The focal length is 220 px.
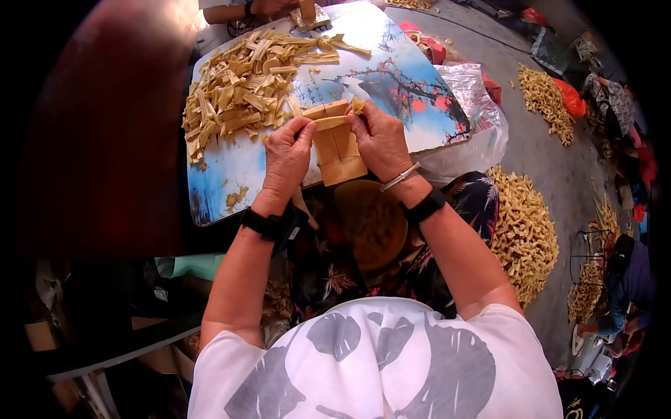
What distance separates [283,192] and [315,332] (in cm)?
19.0

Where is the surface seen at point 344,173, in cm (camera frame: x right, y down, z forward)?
(1.5, -8.7, 33.5)

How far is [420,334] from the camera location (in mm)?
220

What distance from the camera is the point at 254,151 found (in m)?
0.371

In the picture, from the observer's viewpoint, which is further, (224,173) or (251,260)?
(224,173)

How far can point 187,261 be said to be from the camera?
566mm

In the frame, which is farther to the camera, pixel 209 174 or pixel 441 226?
pixel 209 174

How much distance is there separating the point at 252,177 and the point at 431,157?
0.365 meters

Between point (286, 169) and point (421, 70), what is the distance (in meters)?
0.372

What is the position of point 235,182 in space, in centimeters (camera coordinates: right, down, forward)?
(-18.8, -8.6, 37.0)

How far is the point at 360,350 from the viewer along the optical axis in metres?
0.215

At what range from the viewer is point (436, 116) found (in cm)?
33.6

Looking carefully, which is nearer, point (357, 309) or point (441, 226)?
point (441, 226)

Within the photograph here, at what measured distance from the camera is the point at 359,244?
0.623m

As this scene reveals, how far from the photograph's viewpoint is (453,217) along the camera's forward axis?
25.4cm

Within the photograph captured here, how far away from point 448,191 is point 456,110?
0.177 m

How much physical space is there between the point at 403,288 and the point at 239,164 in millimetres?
429

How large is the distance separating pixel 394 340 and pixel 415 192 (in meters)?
0.189

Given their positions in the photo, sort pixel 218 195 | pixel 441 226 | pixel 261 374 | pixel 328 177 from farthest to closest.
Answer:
pixel 218 195 > pixel 328 177 > pixel 441 226 > pixel 261 374

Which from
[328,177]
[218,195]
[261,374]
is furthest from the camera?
[218,195]

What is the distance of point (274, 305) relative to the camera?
0.807 m

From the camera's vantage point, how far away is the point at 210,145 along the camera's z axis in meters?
0.382

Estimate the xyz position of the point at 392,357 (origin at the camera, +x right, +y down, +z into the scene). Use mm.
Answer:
(65, 147, 207)
